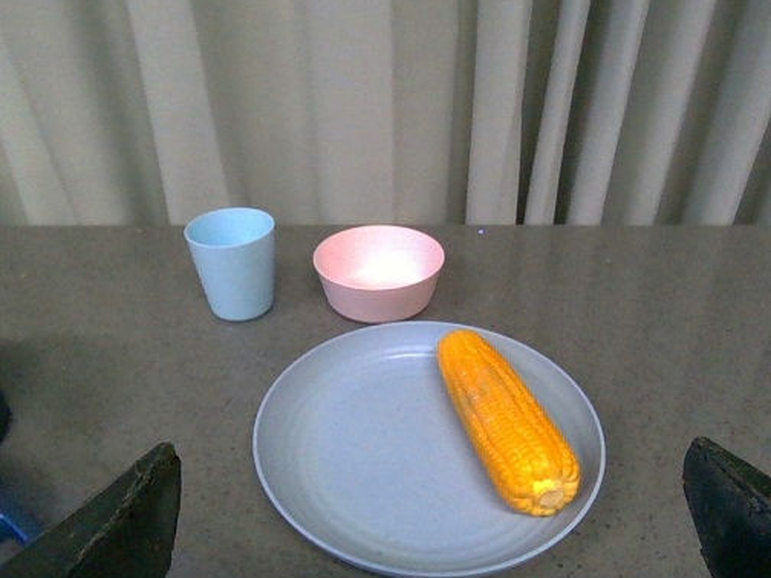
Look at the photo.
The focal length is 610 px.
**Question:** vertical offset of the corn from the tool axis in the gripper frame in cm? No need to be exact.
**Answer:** 17 centimeters down

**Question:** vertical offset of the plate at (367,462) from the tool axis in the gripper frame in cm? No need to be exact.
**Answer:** 21 centimeters down

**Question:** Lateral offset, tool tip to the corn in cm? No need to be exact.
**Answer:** 8 centimeters to the right

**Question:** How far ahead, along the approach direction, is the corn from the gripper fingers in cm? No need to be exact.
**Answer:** 18 centimeters

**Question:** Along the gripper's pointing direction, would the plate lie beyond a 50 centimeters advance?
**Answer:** no

